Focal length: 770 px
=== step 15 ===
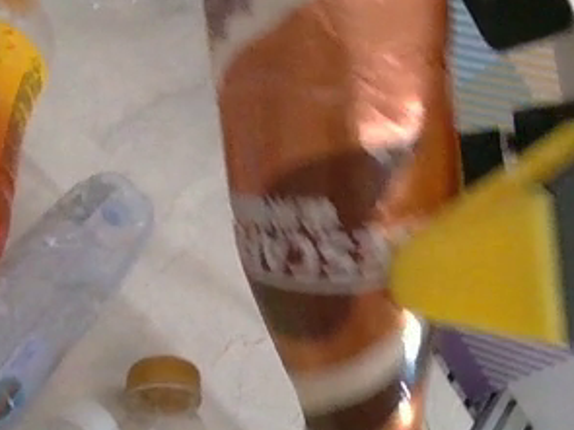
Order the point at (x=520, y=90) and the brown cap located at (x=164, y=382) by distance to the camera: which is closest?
The brown cap located at (x=164, y=382)
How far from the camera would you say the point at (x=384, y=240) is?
0.175 m
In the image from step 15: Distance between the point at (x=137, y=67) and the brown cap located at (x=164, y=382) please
0.264 m
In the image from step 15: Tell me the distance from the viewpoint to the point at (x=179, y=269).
0.496 m
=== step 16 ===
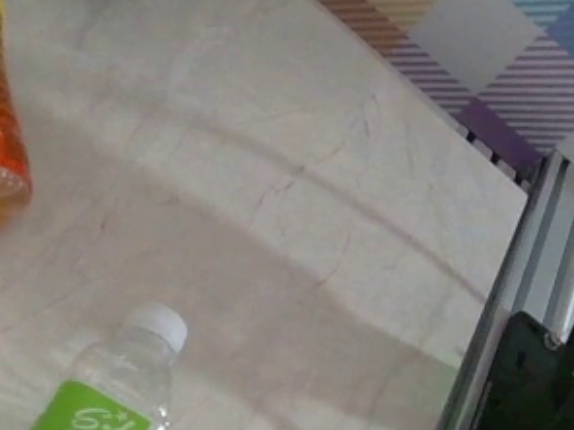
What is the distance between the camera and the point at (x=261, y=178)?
0.528 m
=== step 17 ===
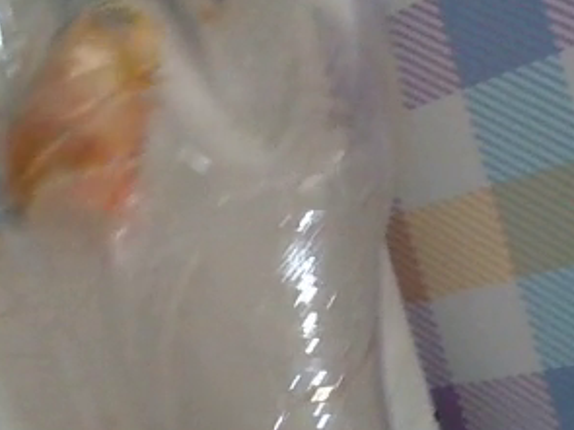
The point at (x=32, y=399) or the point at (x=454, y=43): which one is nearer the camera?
The point at (x=32, y=399)
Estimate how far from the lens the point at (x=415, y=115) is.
0.722 m
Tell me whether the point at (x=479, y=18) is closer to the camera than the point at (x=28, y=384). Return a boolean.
False
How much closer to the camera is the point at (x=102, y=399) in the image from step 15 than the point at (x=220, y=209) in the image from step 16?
0.090 m
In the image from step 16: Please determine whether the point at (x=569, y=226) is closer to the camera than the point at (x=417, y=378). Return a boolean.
False
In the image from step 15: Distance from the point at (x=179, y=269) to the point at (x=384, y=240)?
0.336 m
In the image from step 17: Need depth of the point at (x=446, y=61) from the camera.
0.700 m
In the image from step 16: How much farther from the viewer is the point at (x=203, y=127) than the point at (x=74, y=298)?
0.112 m
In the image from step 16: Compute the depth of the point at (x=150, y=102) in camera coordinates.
0.516 m
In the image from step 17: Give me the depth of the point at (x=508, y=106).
0.673 m
